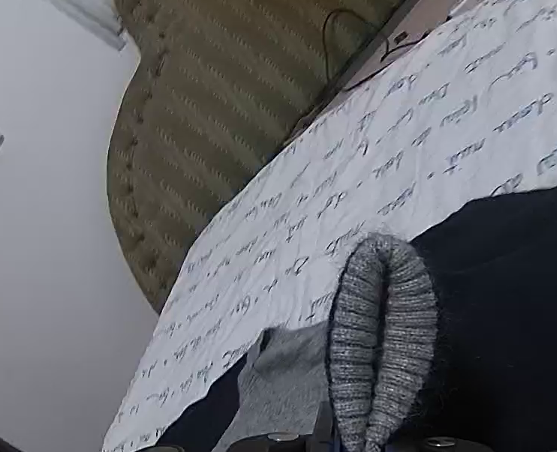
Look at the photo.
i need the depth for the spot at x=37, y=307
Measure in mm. 1093mm.
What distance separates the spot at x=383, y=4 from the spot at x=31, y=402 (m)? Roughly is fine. 1.14m.
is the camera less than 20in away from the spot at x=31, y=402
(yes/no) No.
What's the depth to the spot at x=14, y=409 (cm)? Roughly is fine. 109cm.
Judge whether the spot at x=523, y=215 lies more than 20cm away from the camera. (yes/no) Yes.
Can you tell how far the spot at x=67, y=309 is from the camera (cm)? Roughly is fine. 110cm.
